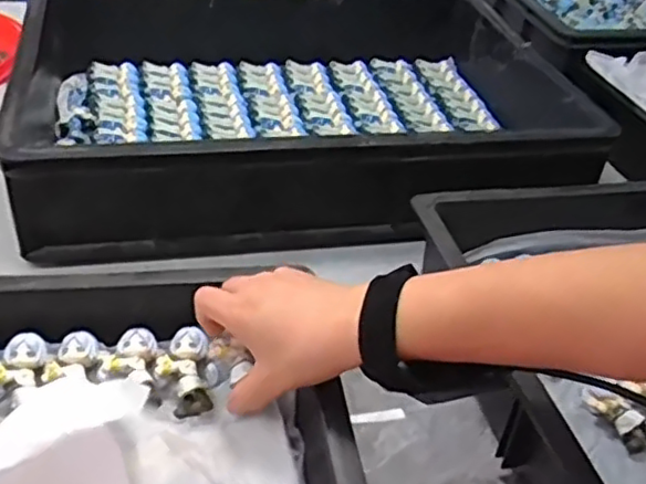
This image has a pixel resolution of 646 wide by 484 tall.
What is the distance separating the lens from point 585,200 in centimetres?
61.3

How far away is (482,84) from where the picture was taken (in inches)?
33.58

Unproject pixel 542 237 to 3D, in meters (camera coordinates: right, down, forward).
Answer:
(0.202, -0.005, 0.634)

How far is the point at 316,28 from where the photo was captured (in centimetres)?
90.1

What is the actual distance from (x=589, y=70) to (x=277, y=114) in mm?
361

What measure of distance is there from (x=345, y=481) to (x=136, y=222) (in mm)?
350

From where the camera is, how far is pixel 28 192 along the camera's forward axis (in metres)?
0.58

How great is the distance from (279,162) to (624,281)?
1.171 feet

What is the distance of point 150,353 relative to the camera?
0.49 metres

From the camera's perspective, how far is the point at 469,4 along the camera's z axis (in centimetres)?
86.5

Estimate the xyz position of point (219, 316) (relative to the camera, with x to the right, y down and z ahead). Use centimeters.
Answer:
(-6.6, 4.8, 44.4)

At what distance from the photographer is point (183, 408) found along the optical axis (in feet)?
1.58

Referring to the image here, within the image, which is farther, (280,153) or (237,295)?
(280,153)

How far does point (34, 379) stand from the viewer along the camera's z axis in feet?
1.53

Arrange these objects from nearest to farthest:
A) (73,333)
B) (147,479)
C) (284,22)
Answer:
(147,479) → (73,333) → (284,22)

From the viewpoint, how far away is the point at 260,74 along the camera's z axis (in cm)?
89.4

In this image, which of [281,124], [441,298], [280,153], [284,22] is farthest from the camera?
[284,22]

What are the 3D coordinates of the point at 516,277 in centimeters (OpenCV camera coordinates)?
(10.3, 1.9, 36.7)

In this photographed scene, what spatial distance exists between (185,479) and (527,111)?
0.54m

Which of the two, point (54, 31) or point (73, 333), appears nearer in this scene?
point (73, 333)

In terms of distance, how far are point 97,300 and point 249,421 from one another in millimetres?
142

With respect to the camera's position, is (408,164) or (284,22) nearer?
(408,164)

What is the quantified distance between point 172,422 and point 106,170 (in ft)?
0.76
